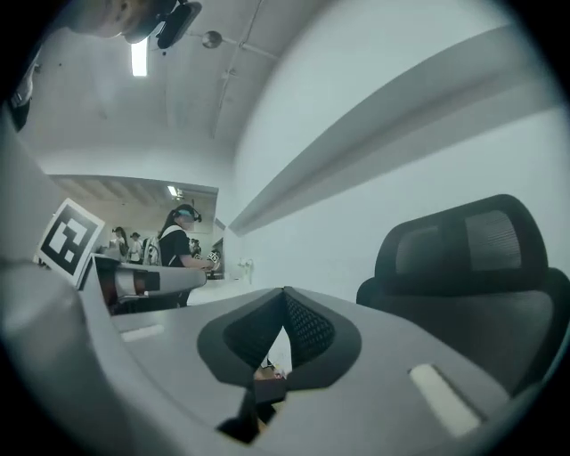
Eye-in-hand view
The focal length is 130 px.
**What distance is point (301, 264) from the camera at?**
I'd say 75.0cm.

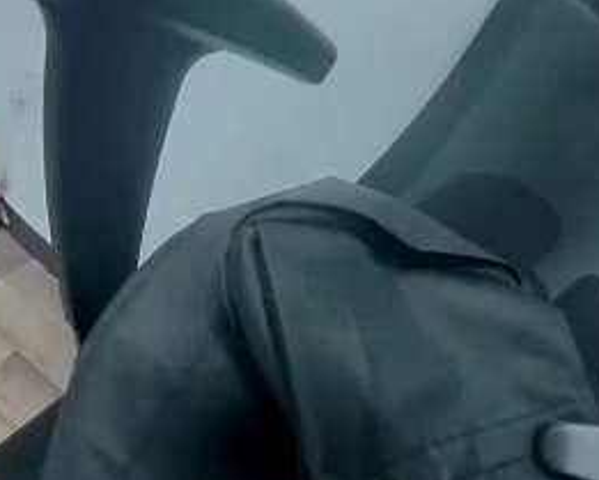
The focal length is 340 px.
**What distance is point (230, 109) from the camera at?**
I'd say 48.6cm.

